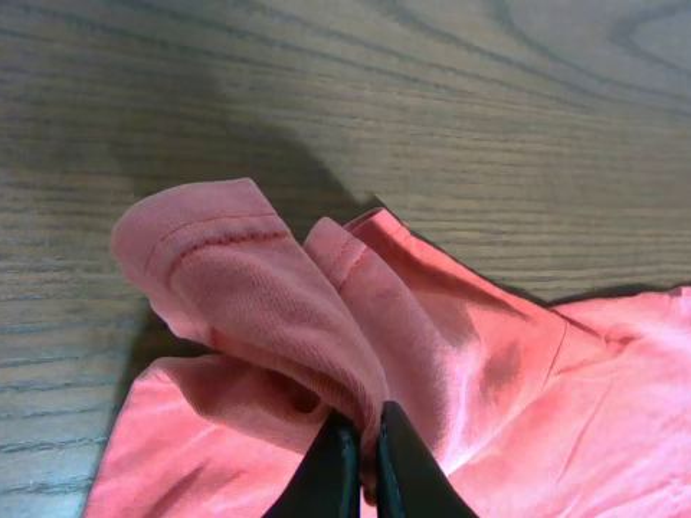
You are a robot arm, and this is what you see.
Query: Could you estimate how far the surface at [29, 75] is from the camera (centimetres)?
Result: Approximately 17.8 cm.
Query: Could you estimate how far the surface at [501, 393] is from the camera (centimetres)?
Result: Approximately 24.4 cm.
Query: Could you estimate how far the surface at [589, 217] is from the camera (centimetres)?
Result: Approximately 28.4 cm.
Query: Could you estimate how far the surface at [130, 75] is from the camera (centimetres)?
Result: Approximately 19.1 cm.
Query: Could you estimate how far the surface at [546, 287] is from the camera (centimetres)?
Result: Approximately 26.8 cm.
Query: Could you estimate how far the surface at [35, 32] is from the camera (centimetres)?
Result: Approximately 18.0 cm.
